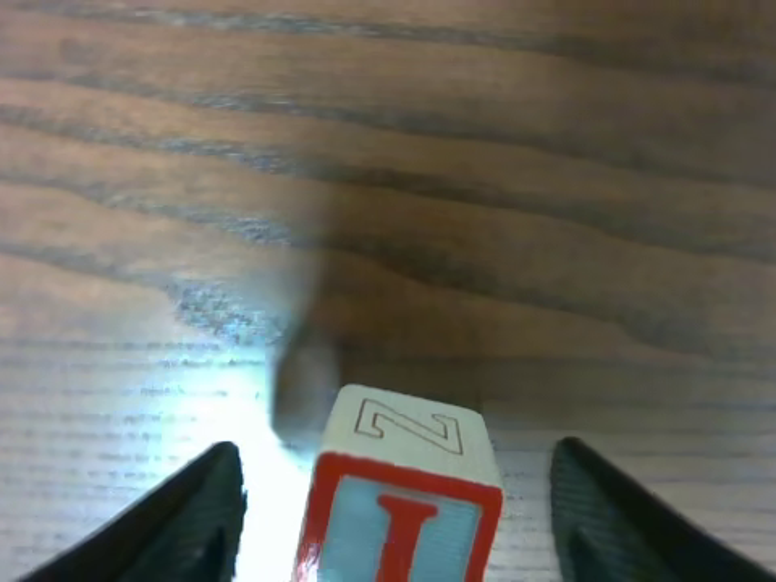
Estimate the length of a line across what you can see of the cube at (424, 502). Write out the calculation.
Real size: about 2.9 cm
Edges: (313, 480), (498, 517)
Size in the image = sqrt((498 - 313)^2 + (517 - 480)^2) = 189 px
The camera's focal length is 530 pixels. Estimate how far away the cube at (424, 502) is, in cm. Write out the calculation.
Distance = focal length * real size / size in the image = 530 * 2.9 / 189 = 8.1 cm
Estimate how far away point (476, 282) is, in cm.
10.6
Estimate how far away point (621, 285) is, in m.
0.104
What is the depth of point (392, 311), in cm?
10.7
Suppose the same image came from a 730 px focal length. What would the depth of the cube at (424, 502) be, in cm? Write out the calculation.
Distance = focal length * real size / size in the image = 730 * 2.9 / 189 = 11.2 cm
